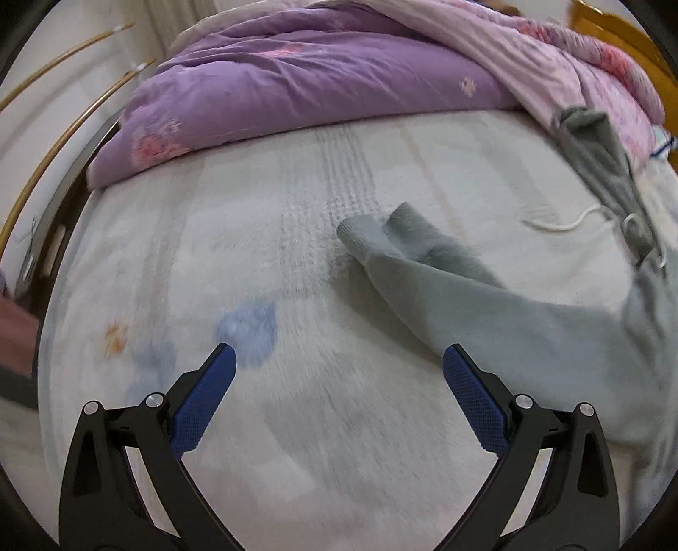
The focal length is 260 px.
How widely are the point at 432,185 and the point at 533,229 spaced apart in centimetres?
11.5

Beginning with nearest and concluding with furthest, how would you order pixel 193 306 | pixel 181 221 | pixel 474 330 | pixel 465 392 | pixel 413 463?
1. pixel 465 392
2. pixel 413 463
3. pixel 474 330
4. pixel 193 306
5. pixel 181 221

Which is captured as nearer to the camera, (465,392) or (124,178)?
(465,392)

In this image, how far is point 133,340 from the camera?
0.182 m

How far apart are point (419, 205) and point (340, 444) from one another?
0.677 ft

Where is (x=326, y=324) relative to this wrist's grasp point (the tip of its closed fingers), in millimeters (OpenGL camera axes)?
(-8, -2, -51)

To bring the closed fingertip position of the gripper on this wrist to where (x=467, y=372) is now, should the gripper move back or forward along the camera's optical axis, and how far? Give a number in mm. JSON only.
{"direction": "back", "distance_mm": 43}

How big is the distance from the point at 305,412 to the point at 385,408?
5.3 centimetres

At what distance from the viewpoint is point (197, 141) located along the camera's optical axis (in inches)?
12.07

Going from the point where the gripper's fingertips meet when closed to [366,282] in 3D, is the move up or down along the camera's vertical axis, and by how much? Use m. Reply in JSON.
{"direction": "up", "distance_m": 0.027}

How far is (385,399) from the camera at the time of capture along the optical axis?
153 mm

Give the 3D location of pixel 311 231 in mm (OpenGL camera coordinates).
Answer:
(-24, 35, -221)

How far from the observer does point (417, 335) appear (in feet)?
0.548

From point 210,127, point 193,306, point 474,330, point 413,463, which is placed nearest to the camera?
point 413,463

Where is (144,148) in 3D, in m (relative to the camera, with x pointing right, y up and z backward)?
(-0.309, 0.196, -0.292)

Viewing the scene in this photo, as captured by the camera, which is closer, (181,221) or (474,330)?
(474,330)

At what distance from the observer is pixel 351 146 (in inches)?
10.92

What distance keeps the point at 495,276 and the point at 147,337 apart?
0.306m

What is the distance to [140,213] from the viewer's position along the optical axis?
262 millimetres

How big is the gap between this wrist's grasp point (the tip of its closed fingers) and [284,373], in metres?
0.062

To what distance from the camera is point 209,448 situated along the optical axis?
0.459ft

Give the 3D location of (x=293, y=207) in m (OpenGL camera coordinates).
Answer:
(-0.043, 0.060, -0.236)

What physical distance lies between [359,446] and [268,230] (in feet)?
0.620

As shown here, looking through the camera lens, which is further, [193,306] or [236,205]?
[236,205]

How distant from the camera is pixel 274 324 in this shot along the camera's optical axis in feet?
0.604

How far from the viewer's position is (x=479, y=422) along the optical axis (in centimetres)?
7.3
